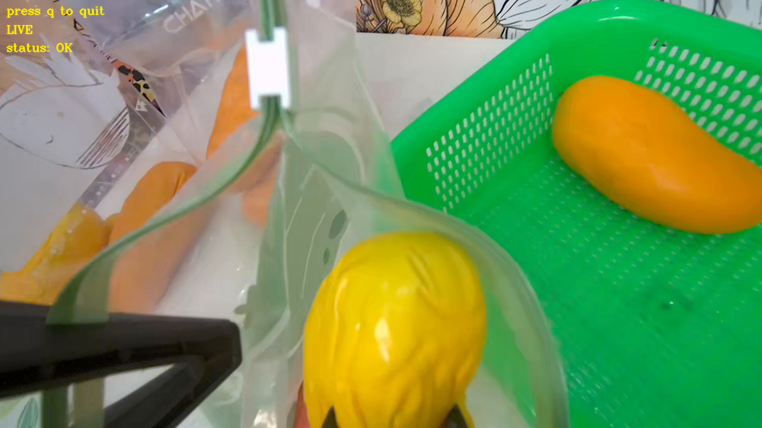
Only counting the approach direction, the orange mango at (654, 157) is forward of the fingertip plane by 161 millimeters.
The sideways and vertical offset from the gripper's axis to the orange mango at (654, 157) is 172 millimeters to the right and 23 millimeters up.
